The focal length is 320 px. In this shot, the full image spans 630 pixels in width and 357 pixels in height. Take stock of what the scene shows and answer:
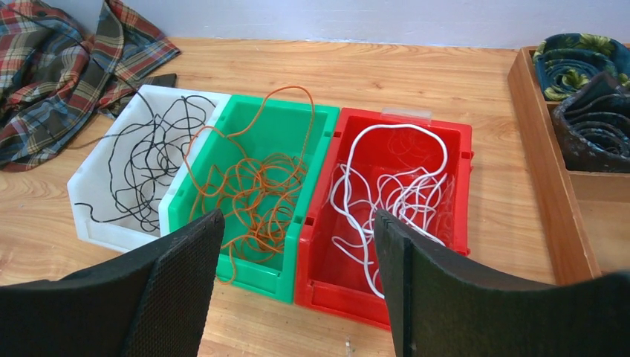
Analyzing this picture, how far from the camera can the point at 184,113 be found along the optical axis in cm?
38.0

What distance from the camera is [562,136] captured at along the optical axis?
28.0 cm

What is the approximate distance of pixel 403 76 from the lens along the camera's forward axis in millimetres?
432

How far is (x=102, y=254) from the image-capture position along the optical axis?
353mm

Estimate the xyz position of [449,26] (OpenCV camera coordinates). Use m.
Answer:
(0.185, -0.202, 0.426)

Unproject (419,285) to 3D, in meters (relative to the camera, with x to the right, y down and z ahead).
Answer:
(0.030, 0.030, 0.089)

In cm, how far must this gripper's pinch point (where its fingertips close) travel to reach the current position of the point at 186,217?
17.7

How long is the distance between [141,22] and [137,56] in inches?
2.74

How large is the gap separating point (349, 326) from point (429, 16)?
39.4 cm

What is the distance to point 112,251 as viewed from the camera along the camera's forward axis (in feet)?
1.159

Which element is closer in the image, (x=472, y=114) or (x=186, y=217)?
(x=186, y=217)

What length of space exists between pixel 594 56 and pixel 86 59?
67.0 cm

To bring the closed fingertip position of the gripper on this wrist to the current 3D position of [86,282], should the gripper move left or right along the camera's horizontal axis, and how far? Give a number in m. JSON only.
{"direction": "left", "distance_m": 0.041}

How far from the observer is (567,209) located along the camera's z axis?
26.2cm

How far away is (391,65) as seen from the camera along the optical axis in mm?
446

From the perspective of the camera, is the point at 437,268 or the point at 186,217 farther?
the point at 186,217

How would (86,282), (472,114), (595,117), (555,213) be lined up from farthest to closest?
(472,114) > (595,117) > (555,213) > (86,282)

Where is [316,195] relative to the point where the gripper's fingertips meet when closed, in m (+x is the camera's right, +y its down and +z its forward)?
(0.010, -0.003, 0.117)

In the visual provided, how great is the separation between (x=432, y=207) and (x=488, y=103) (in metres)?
0.188

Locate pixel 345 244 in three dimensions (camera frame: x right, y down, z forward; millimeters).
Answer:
(32, 66, 312)

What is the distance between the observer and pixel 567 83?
1.125 ft

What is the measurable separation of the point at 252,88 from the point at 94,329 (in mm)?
434

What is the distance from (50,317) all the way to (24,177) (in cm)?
52.1

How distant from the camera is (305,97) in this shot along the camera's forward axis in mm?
438

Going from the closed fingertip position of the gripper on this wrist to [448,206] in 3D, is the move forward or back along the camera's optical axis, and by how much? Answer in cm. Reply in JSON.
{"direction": "forward", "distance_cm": 11.5}

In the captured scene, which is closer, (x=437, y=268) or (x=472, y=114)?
(x=437, y=268)

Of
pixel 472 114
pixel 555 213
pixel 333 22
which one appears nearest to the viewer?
pixel 555 213
